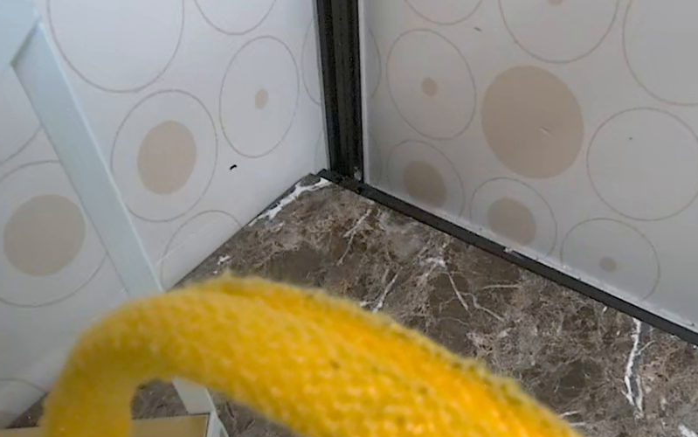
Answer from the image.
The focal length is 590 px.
The distance from the camera to pixel <459, 135> is 622 mm.
The range from the camera to pixel <542, 337> is 487 mm.
The distance between the lens and pixel <210, 0> is 523 mm.
The camera sees pixel <210, 218> at a depth of 593 mm.
Along the camera's viewing axis, pixel <259, 270> is 570 mm out.
Comparing pixel <681, 164> and pixel <454, 91>, the more distant object is pixel <454, 91>.
As the crow flies, pixel <681, 164> to pixel <210, 0> is 410 mm.
